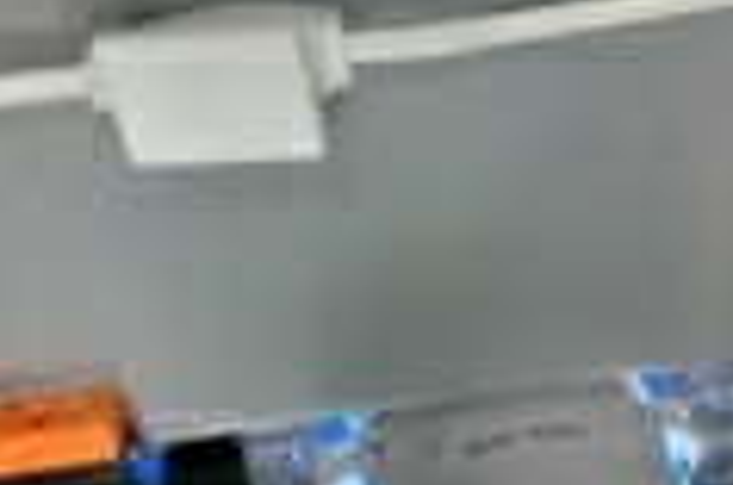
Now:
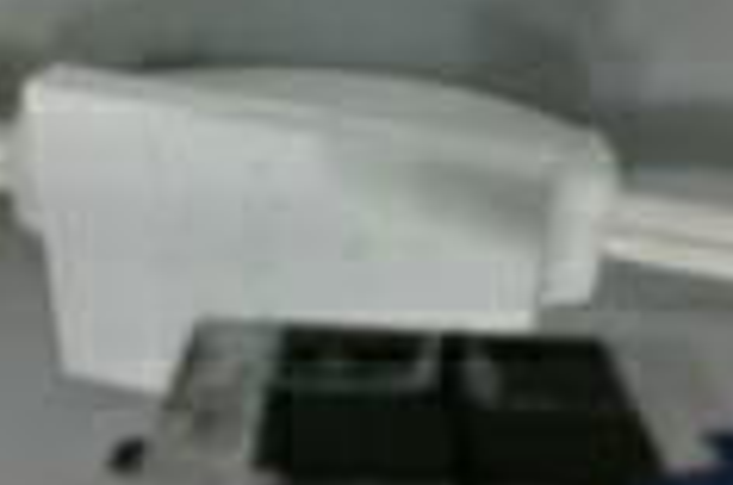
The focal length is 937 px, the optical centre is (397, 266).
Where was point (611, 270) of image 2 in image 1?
[367, 71]
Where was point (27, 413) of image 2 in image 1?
[115, 214]
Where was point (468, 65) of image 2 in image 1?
out of view
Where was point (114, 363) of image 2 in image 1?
[154, 155]
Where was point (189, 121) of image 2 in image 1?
[158, 43]
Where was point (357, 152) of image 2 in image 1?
[224, 40]
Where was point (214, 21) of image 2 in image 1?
[154, 0]
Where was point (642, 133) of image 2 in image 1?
[355, 4]
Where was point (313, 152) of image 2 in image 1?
[208, 44]
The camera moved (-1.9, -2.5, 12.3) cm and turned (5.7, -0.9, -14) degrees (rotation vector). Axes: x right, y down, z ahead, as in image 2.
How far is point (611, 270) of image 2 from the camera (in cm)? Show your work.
Match in image 1: (367, 71)
Lens distortion: small
Without the rotation = (367, 71) rotated by (-5.7, 0.9, 14) degrees = (418, 166)
Disparity in x = 418 − 611 = -193 px
Pixels from centre = 418 − 397 = 21 px
Depth = (focal length × move right − pixels from centre × move ahead) / disparity = (937 × (-1.9) − 21 × 12.3) / (-193) = (-1780.3 − 258.3) / (-193) = -2038.6 / (-193) = 10.6 cm
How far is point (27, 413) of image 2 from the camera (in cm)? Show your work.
Match in image 1: (115, 214)
Lens distortion: small
Without the rotation = (115, 214) rotated by (-5.7, 0.9, 14) degrees = (141, 242)
Disparity in y = 242 − 413 = -171 px
Pixels from centre = 242 − 266 = -24 px
Depth = (focal length × move down − pixels from centre × move ahead) / disparity = (937 × (-2.5) − (-24) × 12.3) / (-171) = (-2342.5 − (-295.2)) / (-171) = -2047.3 / (-171) = 12.0 cm
